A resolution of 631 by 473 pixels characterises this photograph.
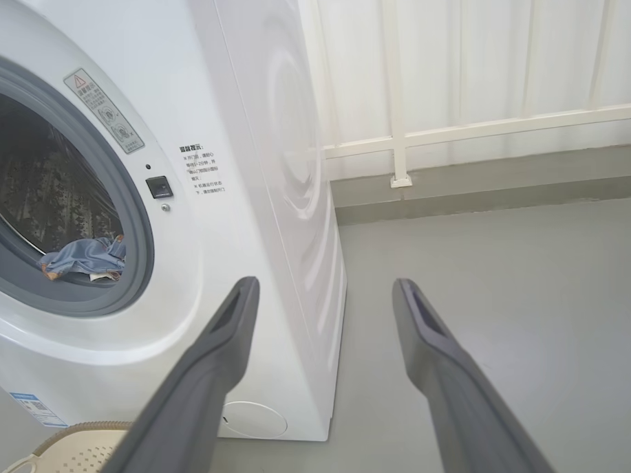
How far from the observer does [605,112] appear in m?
1.044

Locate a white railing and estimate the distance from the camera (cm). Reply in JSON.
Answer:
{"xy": [496, 127], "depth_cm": 112.8}

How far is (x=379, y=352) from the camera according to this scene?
2.270 ft

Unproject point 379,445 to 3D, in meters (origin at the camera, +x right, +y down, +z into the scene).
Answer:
(0.104, 0.342, 0.522)

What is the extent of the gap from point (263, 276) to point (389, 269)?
633 millimetres

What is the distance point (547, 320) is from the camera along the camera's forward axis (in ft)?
2.210

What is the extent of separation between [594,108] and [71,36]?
1.366 meters

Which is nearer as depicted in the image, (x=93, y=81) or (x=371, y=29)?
(x=93, y=81)

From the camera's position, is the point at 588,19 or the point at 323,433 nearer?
the point at 323,433

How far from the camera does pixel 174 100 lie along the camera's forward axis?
285 millimetres

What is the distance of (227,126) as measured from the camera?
0.296 meters

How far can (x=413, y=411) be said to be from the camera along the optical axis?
563 millimetres

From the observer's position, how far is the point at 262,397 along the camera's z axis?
1.553ft

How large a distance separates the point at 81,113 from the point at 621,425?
81.2 centimetres

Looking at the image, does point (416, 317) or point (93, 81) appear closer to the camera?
point (416, 317)

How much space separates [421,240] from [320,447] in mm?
687

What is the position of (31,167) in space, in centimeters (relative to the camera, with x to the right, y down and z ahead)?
(-43.6, -10.7, 51.1)

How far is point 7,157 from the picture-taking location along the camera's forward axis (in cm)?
49.1
